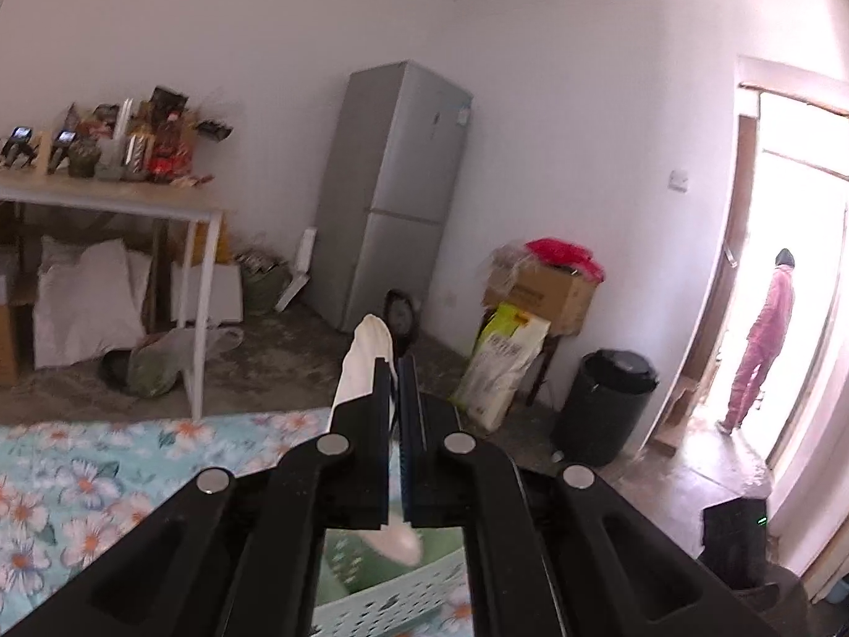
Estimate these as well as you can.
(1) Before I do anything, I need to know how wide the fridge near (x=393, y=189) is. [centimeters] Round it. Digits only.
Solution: 85
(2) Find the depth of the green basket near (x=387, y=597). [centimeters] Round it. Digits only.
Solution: 18
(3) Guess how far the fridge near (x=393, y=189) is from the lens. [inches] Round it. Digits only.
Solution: 83
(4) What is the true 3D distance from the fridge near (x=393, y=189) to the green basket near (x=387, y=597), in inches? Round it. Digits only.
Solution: 81
